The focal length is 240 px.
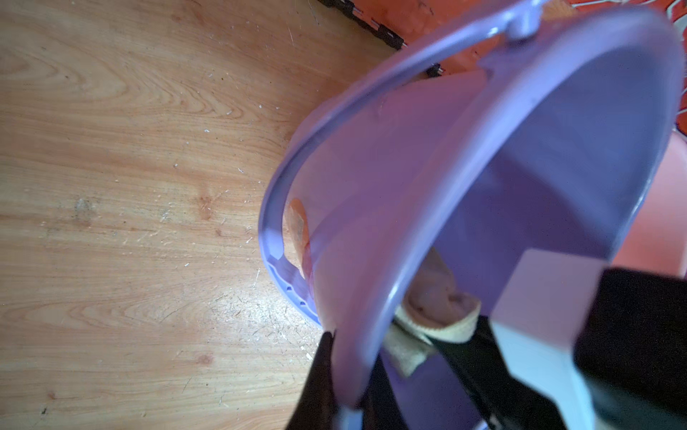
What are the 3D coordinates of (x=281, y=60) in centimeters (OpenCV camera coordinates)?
(-7.4, -15.8, 27.3)

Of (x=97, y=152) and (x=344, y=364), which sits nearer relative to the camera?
(x=344, y=364)

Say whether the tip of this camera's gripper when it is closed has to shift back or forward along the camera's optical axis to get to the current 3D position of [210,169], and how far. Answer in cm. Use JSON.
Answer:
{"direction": "forward", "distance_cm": 16.5}

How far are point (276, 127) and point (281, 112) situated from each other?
1.8 cm

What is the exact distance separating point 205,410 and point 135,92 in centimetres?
33.7

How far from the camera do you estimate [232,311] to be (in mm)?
285

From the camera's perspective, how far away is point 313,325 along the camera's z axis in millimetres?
324

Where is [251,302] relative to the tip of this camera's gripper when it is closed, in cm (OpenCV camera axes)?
(-11.5, 5.5, 19.7)

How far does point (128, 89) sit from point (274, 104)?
0.135 meters

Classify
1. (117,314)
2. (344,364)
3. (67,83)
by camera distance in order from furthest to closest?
(117,314)
(67,83)
(344,364)

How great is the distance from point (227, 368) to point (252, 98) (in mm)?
299

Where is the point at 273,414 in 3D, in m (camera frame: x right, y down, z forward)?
(-0.097, 0.255, 0.319)

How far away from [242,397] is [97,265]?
0.705 ft

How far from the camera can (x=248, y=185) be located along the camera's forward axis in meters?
0.276

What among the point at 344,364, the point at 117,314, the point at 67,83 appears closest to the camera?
the point at 344,364

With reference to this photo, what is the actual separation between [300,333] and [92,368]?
0.695ft

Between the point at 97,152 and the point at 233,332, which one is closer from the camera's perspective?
the point at 97,152

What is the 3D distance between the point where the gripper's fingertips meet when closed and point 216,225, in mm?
229

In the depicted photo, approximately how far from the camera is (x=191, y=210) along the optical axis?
0.848 feet

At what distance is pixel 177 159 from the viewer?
249mm

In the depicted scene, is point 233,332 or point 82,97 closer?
point 82,97

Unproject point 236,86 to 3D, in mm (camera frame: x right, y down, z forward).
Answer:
(-119, -124, 260)

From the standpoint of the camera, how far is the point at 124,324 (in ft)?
0.818

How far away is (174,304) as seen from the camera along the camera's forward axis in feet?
0.863

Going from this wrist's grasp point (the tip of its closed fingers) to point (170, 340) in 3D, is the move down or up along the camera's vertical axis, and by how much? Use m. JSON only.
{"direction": "down", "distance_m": 0.086}

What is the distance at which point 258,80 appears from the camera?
26.7 cm

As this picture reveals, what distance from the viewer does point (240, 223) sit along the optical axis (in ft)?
0.908
